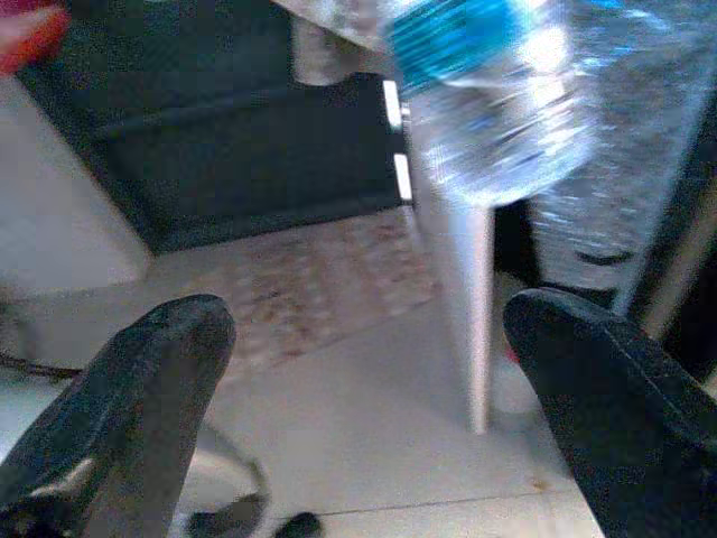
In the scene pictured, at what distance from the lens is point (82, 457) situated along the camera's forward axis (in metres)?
0.056

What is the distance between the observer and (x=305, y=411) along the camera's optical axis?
909 mm

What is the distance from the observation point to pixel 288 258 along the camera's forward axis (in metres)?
1.201

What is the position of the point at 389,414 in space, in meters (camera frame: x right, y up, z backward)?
(0.061, -0.280, -0.866)

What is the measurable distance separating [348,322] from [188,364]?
944mm

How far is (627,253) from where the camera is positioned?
377mm

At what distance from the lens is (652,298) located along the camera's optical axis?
0.394 meters

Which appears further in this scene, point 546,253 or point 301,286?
point 301,286

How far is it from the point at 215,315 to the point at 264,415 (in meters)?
0.894

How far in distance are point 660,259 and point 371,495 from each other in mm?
624

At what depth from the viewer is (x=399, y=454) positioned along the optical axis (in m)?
0.816

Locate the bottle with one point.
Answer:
(493,101)

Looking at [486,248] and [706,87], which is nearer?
[706,87]

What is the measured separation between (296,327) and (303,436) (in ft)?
0.841

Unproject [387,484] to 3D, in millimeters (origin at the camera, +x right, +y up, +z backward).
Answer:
(52, -380, -788)

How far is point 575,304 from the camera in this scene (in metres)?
0.085

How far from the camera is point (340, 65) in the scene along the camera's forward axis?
892 millimetres

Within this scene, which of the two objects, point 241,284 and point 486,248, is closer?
point 486,248
